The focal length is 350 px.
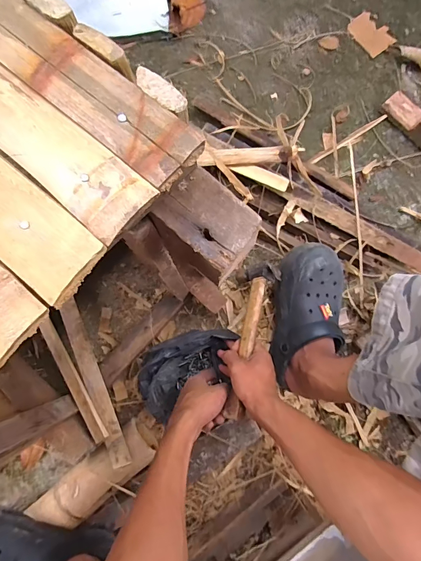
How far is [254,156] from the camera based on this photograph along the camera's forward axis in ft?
2.084

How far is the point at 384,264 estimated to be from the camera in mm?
687

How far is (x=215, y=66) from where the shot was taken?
741 millimetres

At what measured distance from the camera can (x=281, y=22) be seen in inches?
30.12

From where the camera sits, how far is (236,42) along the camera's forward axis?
0.750 m

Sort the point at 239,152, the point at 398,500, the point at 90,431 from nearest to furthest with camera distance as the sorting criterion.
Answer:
the point at 398,500 < the point at 90,431 < the point at 239,152

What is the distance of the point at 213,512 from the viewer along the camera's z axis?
0.655 m

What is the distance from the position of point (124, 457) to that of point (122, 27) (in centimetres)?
82.6

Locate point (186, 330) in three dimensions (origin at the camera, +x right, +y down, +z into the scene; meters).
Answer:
(-0.045, 0.094, 0.670)

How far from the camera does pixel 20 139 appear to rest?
0.569ft

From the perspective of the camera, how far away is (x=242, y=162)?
64.1cm

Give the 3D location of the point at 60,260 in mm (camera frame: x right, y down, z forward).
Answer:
(-68, -9, 159)

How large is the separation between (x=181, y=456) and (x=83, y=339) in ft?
0.914

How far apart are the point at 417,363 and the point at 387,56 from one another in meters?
0.696

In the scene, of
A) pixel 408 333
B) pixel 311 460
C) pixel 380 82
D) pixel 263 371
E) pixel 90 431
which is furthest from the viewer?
pixel 380 82

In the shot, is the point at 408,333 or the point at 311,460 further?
the point at 408,333

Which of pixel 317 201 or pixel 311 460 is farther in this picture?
pixel 317 201

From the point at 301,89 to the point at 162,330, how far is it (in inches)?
22.63

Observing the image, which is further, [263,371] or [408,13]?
[408,13]

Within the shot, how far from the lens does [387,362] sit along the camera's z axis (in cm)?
43.7

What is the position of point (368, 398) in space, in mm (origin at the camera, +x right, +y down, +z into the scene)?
(212, 158, 473)

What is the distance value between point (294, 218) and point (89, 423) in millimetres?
511

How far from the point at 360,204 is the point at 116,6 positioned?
0.654 metres
